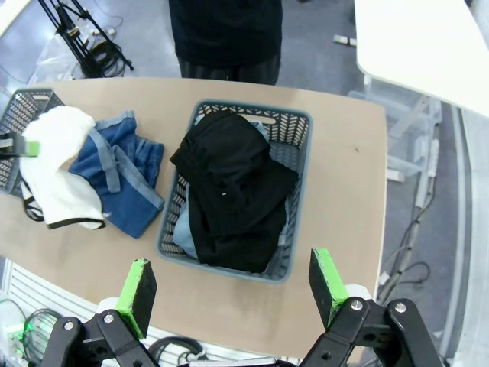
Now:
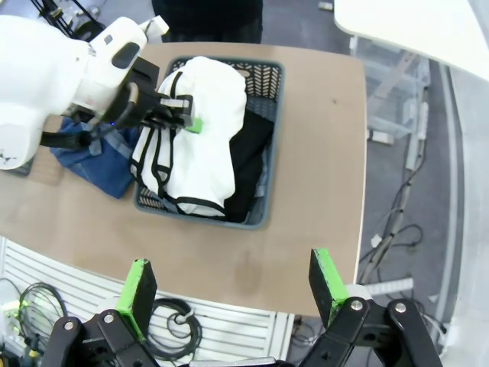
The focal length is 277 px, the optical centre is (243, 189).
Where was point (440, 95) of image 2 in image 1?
[451, 132]
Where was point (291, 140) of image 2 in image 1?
[313, 189]
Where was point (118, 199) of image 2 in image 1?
[136, 239]
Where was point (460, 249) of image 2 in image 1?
[466, 286]
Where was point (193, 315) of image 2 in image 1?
[205, 354]
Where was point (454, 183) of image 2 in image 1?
[463, 220]
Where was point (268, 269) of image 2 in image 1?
[285, 317]
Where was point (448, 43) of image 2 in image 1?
[465, 86]
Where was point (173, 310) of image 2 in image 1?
[185, 349]
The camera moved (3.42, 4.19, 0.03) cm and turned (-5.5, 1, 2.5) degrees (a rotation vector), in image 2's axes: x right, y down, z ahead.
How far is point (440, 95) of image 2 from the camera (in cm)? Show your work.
In image 1: (451, 132)
Lens distortion: too large to triangulate
Estimated depth ≈ 149.4 cm
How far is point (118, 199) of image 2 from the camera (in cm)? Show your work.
In image 1: (136, 239)
Lens distortion: too large to triangulate
Estimated depth ≈ 57.0 cm
